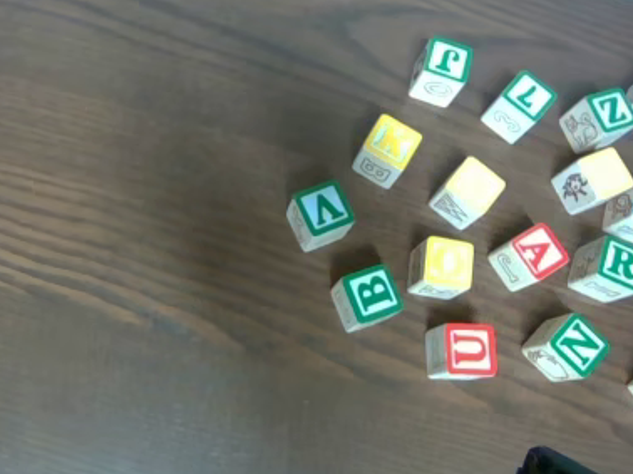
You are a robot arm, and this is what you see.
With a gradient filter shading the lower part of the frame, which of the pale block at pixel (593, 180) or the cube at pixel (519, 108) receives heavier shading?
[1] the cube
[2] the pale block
2
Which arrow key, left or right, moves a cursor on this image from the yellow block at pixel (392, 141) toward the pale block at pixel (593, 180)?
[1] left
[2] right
2
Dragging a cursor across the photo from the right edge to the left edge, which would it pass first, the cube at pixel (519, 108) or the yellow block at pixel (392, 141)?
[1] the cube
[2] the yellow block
1
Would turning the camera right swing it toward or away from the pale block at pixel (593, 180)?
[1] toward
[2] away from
1
